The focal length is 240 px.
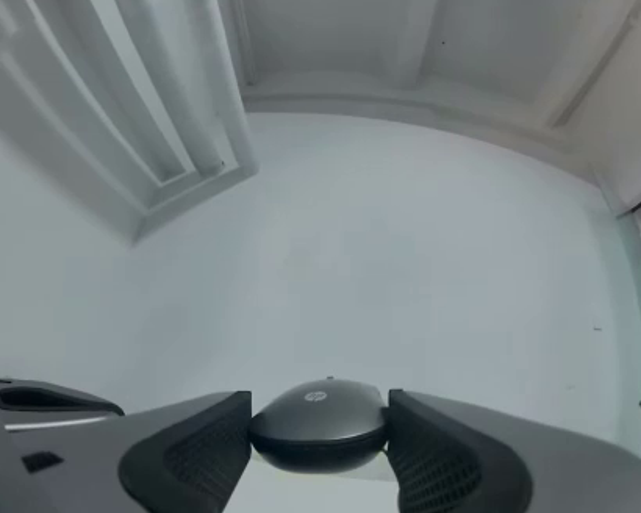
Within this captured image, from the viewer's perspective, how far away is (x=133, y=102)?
729mm

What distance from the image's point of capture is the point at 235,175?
3.425 feet

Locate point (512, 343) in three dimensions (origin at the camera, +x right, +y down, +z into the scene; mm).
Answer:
(737, 316, 726)

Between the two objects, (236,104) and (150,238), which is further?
(150,238)

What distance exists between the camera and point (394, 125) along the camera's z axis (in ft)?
3.871

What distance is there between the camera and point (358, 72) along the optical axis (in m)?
1.604

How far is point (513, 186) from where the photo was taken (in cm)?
103.6

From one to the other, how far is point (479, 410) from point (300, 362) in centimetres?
73.3

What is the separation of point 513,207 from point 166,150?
5.510 ft

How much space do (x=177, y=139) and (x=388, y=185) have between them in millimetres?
977

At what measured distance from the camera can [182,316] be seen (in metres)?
0.788

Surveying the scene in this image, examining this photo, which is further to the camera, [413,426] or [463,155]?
[463,155]

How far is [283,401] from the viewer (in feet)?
0.288

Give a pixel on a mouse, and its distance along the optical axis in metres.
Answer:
(315, 434), 0.069 metres

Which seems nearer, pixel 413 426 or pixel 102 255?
pixel 413 426

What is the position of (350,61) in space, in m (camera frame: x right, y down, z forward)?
(0.229, -1.473, 1.537)

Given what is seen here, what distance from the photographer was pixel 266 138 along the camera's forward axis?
1145 mm

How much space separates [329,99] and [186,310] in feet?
5.116
